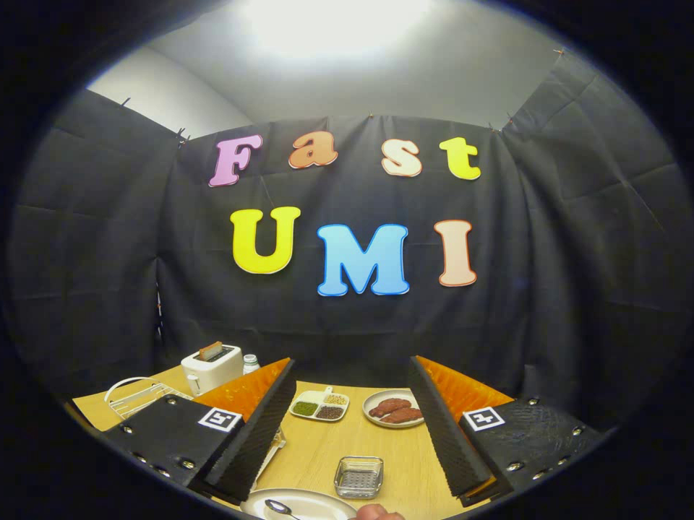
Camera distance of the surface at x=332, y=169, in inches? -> I'd estimate 35.8 in.
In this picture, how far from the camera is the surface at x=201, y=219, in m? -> I'd estimate 0.920 m.
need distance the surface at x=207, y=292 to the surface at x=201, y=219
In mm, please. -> Best guess: 376 mm.
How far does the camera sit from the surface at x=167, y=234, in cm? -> 91.9 cm or so.
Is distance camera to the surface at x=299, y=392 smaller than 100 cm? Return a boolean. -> True
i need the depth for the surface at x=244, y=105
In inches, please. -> The depth is 64.8 in.
